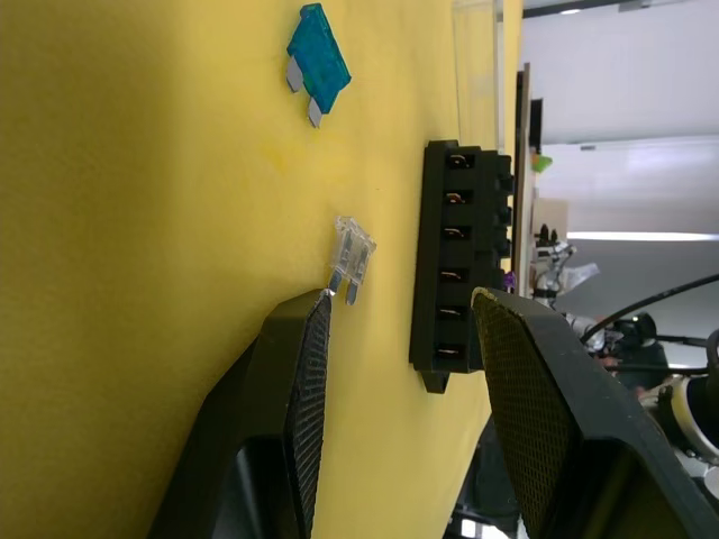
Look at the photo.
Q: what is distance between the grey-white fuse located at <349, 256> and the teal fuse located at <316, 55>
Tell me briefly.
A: Best guess: 4.9 centimetres.
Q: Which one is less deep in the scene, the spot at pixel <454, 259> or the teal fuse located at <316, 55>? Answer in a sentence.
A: The teal fuse located at <316, 55> is closer to the camera.
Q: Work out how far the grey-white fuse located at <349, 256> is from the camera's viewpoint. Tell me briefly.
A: 11.6 centimetres.
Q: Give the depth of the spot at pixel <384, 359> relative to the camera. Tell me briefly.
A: Depth: 14.8 centimetres.
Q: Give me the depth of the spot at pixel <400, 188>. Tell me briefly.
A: Roughly 16.0 centimetres from the viewpoint.
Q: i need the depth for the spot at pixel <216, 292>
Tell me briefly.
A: About 7.2 centimetres from the camera.
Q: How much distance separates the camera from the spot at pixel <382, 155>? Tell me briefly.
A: About 14.4 centimetres from the camera.
